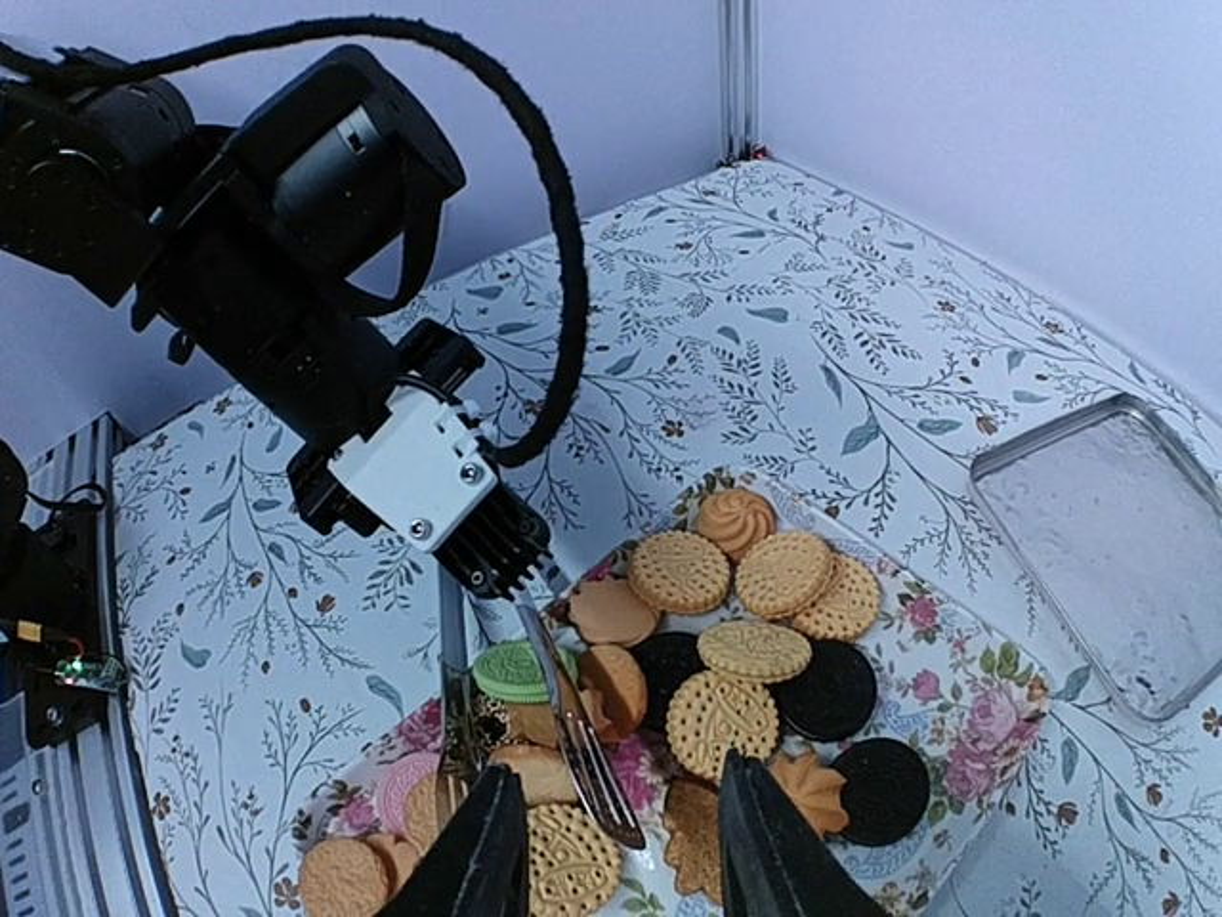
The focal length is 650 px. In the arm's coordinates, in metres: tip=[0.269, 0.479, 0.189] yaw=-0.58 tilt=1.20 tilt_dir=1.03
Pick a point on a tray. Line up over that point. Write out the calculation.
Tray: at (965, 696)
Where the gripper would land: (663, 886)
Offset right in the picture ≈ 0.143 m
Offset up in the picture ≈ 0.068 m
Picture right, in the arm's axes = (cos(yaw), sin(yaw)) = (cos(-0.58), sin(-0.58)) = (0.836, -0.548)
Picture up, in the arm's axes = (-sin(yaw), cos(yaw)) = (0.548, 0.836)
Move = offset right × picture right + offset up × picture up = 0.143 × (0.836, -0.548) + 0.068 × (0.548, 0.836) = (0.157, -0.022) m
New position = tip + move = (0.269, 0.479) + (0.157, -0.022) = (0.426, 0.457) m
Distance to move = √(0.157² + (-0.022)²) = 0.159 m
Already lined up (within 0.02 m)? 0.159 ≥ 0.02, so no
